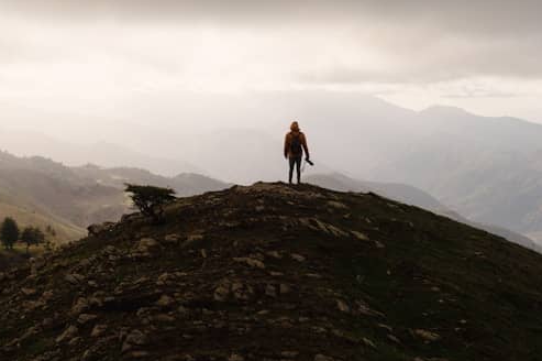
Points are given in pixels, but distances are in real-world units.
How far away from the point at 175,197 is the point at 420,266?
17.7 metres

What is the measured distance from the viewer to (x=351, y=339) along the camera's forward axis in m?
15.3

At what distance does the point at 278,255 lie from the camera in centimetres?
2134

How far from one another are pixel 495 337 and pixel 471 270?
8.14m

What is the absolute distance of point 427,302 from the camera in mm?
20391

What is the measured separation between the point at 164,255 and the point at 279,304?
7698 millimetres

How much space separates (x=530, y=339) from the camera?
19.9 m

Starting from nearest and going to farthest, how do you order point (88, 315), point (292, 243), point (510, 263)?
point (88, 315)
point (292, 243)
point (510, 263)

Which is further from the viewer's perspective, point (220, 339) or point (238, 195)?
point (238, 195)

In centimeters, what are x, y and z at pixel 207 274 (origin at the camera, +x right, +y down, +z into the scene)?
(-260, 391, 1949)

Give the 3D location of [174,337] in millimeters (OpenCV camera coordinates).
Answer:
(-3049, 5001, 15207)

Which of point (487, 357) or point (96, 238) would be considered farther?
point (96, 238)

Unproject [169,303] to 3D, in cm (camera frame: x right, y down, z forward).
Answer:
(-364, 447, 1727)

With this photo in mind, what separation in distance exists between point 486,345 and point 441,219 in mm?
23384

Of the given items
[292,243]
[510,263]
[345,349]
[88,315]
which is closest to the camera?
[345,349]

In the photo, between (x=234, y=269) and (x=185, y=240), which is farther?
(x=185, y=240)

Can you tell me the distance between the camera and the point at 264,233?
2389 cm

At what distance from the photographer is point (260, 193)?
30.8 metres

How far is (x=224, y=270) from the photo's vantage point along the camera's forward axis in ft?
64.6

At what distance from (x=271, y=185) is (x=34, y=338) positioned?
66.7 ft

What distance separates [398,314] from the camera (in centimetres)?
1917

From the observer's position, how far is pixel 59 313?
19264mm

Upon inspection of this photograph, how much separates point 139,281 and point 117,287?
900mm
